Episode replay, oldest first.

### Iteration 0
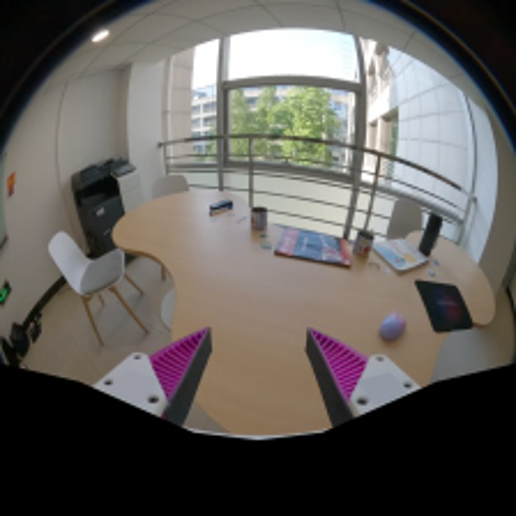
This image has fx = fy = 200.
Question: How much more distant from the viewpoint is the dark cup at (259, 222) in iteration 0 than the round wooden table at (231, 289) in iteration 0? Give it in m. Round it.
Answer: 0.27 m

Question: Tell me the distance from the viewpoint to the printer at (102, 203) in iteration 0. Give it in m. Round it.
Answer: 1.38 m


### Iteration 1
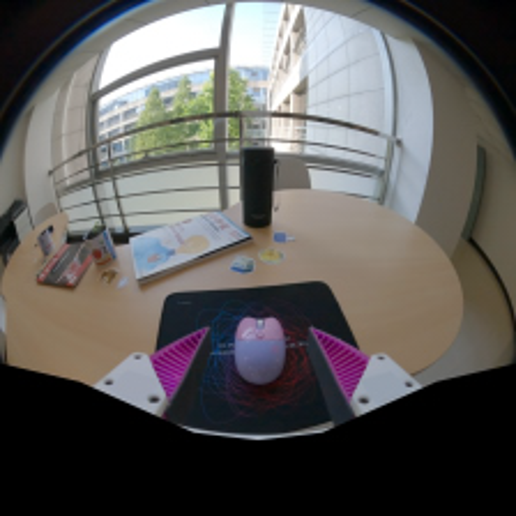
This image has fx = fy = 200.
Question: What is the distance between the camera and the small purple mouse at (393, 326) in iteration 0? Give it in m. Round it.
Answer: 0.40 m

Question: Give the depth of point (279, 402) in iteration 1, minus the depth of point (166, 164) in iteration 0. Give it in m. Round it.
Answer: -2.20 m

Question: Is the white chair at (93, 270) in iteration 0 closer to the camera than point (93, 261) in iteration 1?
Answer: No

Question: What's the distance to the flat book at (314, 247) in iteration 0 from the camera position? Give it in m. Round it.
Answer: 0.74 m

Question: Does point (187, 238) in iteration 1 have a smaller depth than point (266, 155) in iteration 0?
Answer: Yes

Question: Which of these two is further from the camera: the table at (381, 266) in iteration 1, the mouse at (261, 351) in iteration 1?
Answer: The table

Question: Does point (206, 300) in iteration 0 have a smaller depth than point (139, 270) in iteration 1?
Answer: No

